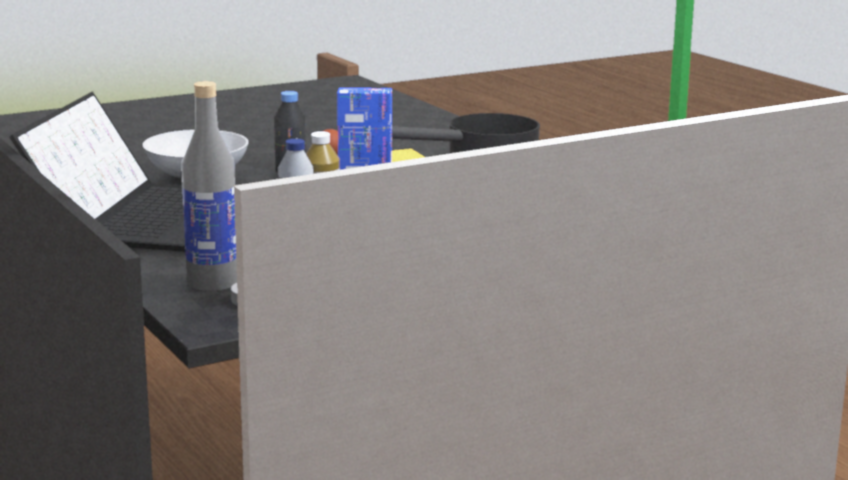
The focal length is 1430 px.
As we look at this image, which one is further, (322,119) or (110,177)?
(322,119)

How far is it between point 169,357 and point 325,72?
983 millimetres

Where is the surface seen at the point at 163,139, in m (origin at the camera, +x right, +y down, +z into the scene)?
(-0.495, -0.191, 2.727)

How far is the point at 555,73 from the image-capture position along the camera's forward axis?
25.581 ft

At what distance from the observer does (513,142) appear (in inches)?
103.01

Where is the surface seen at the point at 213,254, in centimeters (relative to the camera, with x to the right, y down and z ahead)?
(-30.7, 2.1, 209.1)

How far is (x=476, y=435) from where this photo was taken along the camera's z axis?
190.7 centimetres

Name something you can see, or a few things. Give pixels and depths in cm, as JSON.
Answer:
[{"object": "box", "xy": [364, 127], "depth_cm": 248.6}]

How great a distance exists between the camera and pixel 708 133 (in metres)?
1.96

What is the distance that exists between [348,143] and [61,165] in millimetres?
488

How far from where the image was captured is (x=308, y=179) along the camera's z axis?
5.478ft

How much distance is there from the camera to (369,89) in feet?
8.17

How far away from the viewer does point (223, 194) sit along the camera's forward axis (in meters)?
2.07

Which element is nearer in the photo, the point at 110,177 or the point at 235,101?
the point at 110,177

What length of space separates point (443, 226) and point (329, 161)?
25.63 inches

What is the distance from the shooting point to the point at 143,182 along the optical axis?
8.404ft

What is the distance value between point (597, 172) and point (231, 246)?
0.56m
